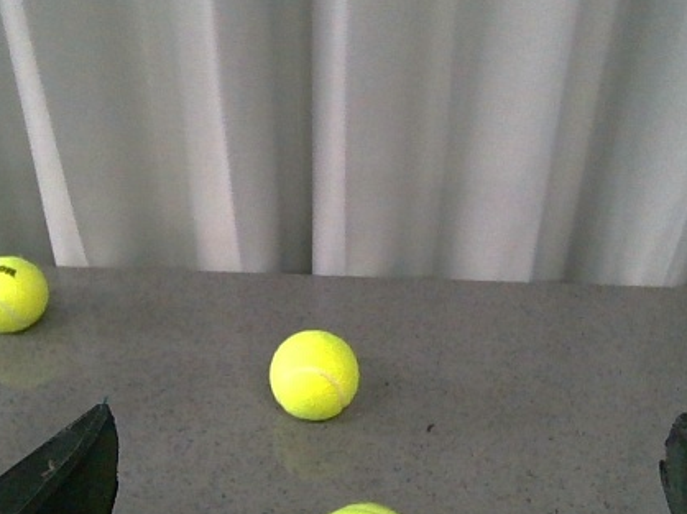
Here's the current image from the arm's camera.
- Give the 3D distance separating the surface at (508, 376) and the surface at (129, 481). Report lengths in centimetres. Number only.
= 31.6
- From the camera's point of view, how much farther is the surface at (610, 230) than the surface at (508, 376) in centimetres? Number only.
= 14.8
- How far from the camera would you say the surface at (518, 171) is in centimetres? Number only.
= 64.2
- Which of these is closer to the viewer: the surface at (464, 212) or the surface at (129, 481)?
= surface at (129, 481)
- How far back from the lens is the surface at (110, 176) in centimetres? Number only.
= 67.4
- How far does the camera sit from the surface at (413, 84) in centimetres? Number only.
= 62.4
- If you stretched a string from the surface at (518, 171) straight to the surface at (110, 176), how long would it be in centimetres? Number only.
= 41.1
